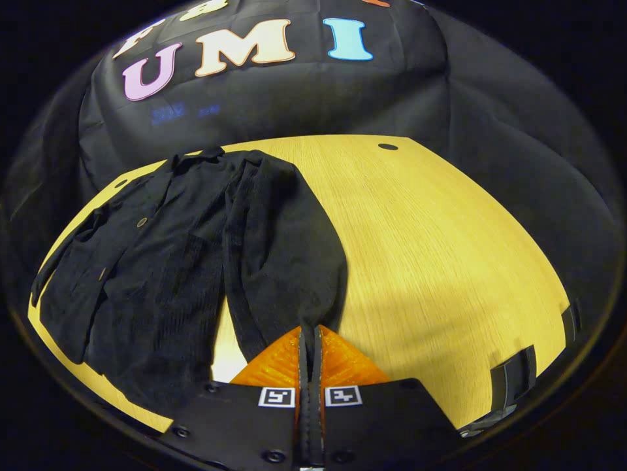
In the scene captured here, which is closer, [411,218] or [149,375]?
[149,375]

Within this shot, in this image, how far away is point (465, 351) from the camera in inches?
4.58

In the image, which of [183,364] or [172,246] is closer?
[183,364]

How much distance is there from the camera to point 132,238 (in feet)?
0.738

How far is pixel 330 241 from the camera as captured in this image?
0.681 feet

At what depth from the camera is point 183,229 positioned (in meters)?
0.236

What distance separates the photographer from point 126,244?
0.215 metres

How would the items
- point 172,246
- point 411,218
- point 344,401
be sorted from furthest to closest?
1. point 411,218
2. point 172,246
3. point 344,401

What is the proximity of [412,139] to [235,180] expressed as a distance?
0.792 meters

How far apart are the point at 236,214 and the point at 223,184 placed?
12.7 cm

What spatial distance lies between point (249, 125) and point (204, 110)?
19.1cm

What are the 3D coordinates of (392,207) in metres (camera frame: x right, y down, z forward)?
(0.101, -0.043, 0.264)

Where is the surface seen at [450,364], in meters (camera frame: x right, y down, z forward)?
(0.108, 0.108, 0.110)

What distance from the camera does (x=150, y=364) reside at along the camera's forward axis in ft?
0.339

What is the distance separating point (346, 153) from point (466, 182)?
0.259 meters

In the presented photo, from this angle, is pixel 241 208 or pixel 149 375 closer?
pixel 149 375

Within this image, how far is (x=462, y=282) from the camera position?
0.555 ft

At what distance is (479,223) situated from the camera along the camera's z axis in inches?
9.42

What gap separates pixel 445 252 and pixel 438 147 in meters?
0.865

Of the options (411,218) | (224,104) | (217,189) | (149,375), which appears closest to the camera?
(149,375)

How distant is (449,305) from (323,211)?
0.172 metres

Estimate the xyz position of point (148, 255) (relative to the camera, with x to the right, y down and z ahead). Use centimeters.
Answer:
(-19.7, 2.1, 20.1)

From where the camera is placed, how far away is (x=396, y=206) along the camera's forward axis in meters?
0.265
